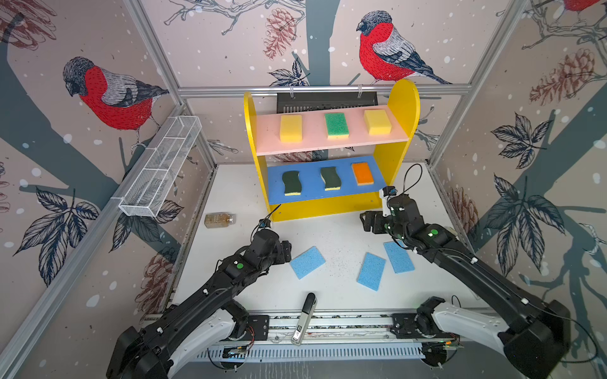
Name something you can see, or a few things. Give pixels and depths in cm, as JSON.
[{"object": "green yellow sponge", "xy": [337, 129], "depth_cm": 73.9}, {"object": "orange sponge", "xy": [363, 176], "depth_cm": 96.7}, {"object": "seasoning jar", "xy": [216, 220], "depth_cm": 96.1}, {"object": "black silver handheld tool", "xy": [309, 307], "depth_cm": 74.3}, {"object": "yellow shelf frame", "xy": [407, 105], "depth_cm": 68.1}, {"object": "pink upper shelf board", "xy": [314, 131], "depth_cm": 75.8}]
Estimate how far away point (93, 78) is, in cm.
61.2
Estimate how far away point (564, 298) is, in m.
0.595
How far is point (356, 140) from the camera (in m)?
0.739
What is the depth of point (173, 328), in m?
0.437
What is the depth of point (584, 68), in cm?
54.8
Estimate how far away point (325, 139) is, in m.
0.738
